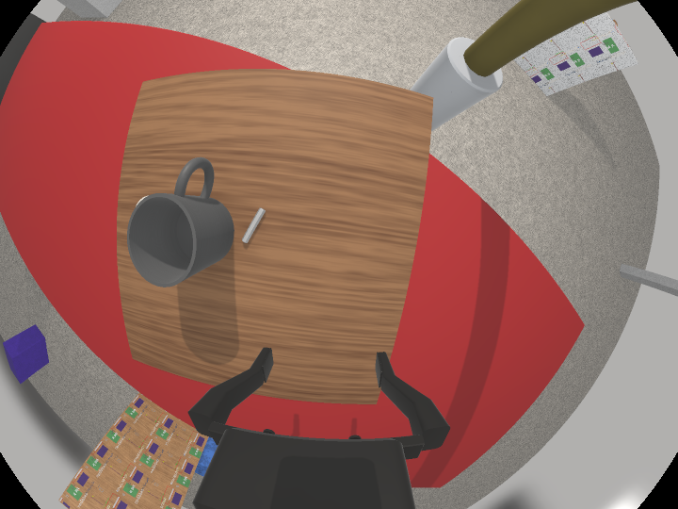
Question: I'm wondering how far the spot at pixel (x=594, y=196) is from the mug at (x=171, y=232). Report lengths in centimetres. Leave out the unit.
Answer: 263.9

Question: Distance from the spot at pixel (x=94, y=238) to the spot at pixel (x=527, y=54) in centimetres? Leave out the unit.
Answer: 214.7

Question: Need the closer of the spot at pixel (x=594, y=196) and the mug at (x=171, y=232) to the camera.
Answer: mug at (x=171, y=232)

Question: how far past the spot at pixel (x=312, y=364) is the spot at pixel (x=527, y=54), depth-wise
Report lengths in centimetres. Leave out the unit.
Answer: 57.6

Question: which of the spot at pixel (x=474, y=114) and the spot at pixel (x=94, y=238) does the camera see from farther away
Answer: spot at pixel (x=474, y=114)

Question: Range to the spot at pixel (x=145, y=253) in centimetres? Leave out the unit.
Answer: 17.6

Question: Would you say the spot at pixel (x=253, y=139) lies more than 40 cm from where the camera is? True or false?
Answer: False

